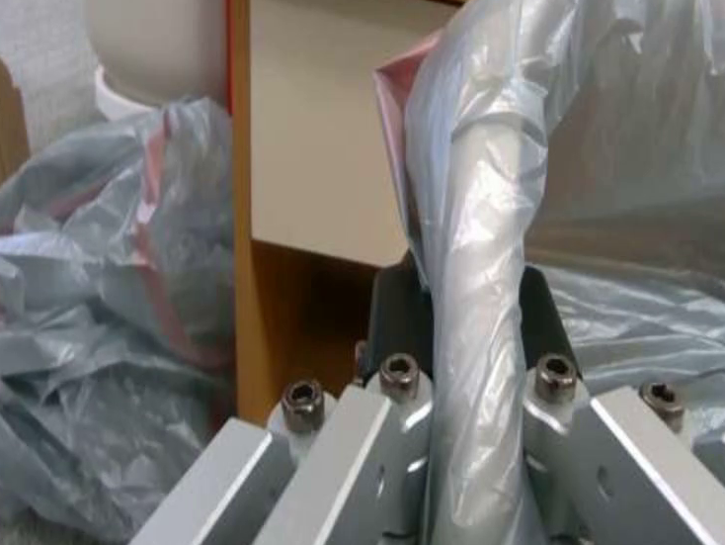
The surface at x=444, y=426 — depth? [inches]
Approximately 3.8 in
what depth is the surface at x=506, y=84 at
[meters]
Approximately 0.117 m
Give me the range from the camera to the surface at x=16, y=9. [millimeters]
Approximately 1554 mm
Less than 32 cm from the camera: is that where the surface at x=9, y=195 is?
No
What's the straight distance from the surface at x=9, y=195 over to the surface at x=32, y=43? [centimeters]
Approximately 93.7 cm
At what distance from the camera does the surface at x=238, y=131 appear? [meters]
Approximately 0.338 m
